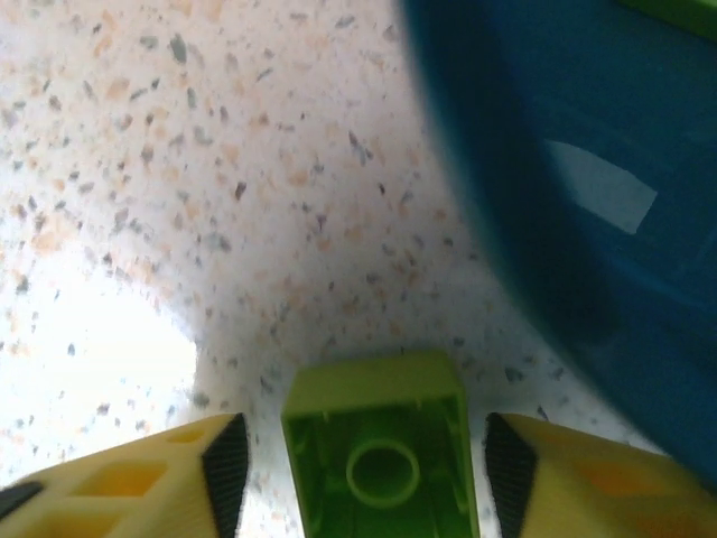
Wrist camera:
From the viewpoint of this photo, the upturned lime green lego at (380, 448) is nine centimetres away.
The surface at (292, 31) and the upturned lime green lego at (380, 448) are eight centimetres apart.
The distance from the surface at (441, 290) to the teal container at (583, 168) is four centimetres.
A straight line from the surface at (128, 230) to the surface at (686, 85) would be twelve centimetres long.
